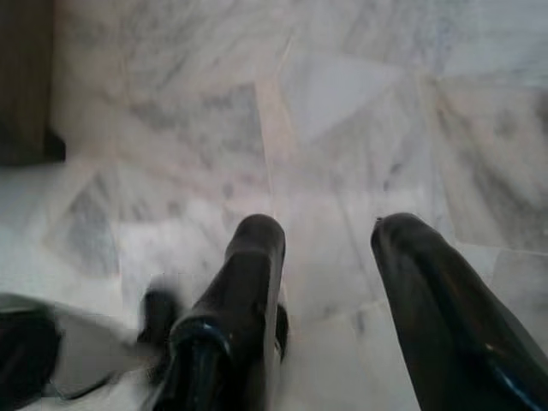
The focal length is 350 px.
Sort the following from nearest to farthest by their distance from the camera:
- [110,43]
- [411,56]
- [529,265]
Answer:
[529,265], [411,56], [110,43]

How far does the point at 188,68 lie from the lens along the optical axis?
0.747 metres

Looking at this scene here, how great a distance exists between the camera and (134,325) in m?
0.651

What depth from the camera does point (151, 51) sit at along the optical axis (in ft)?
2.569

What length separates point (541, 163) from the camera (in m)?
0.634

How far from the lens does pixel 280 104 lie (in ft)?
2.300

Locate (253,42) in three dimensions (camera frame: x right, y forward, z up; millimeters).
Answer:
(-41, 738, 340)

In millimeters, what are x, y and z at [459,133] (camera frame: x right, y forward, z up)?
(359, 659, 130)

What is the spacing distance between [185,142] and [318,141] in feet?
0.889

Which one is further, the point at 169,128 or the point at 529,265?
the point at 169,128

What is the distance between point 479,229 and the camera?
621 millimetres

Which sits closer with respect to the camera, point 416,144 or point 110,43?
point 416,144

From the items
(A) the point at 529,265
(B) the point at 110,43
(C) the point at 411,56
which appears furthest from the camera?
(B) the point at 110,43

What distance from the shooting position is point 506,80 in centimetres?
69.8

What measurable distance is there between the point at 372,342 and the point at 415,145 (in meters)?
0.375

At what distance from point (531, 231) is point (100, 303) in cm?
81.2

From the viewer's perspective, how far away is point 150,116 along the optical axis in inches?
29.07

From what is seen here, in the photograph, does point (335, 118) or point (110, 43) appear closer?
point (335, 118)

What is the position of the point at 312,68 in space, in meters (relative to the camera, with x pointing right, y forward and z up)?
(0.082, 0.709, 0.272)

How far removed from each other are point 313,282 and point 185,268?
24.6cm

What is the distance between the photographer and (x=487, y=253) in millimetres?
612

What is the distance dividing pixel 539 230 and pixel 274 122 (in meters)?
0.525

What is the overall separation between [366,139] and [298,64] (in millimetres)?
213
